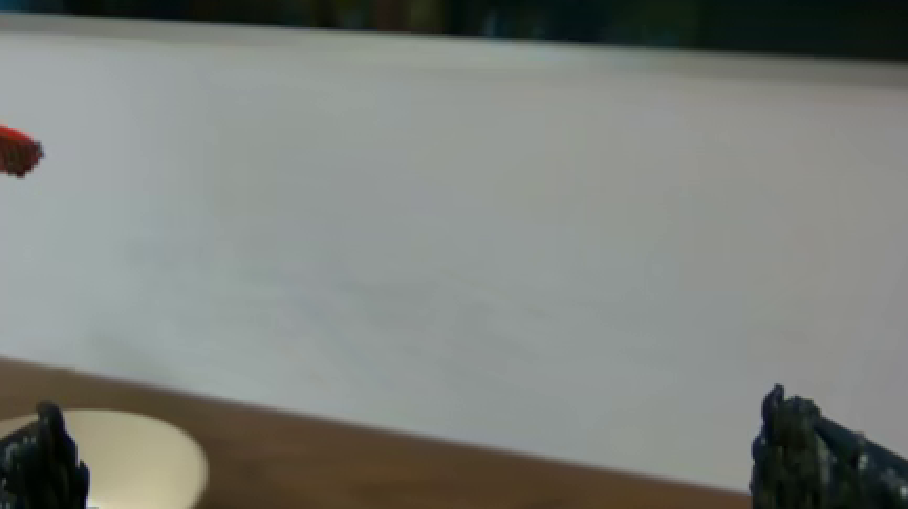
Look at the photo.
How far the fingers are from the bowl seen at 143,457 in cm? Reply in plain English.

Straight-line range from the fingertips to the bowl seen at 143,457: 39.3 centimetres.

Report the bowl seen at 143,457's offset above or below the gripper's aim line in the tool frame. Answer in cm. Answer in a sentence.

The up/down offset of the bowl seen at 143,457 from the tool axis, in the gripper frame, is 24.0 centimetres down.

